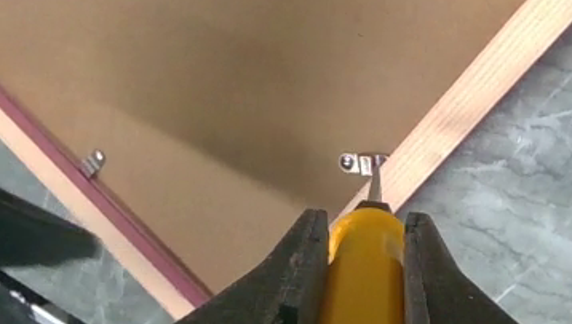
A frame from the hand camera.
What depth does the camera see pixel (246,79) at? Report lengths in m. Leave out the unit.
0.283

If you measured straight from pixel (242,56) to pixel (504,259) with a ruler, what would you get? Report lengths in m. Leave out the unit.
0.130

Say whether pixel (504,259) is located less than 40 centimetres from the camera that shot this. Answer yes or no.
yes

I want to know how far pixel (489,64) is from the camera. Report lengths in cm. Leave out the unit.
22.1

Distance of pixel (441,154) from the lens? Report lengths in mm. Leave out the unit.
239

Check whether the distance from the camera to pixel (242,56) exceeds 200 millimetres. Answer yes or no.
yes

